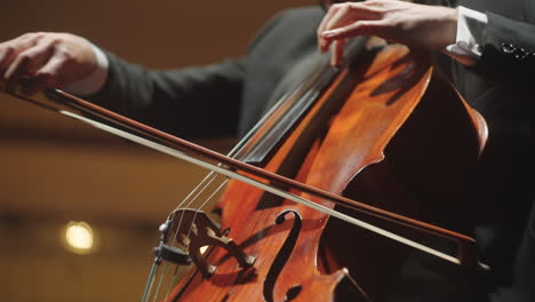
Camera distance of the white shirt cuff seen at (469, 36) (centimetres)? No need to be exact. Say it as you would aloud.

one hundred twenty-four centimetres

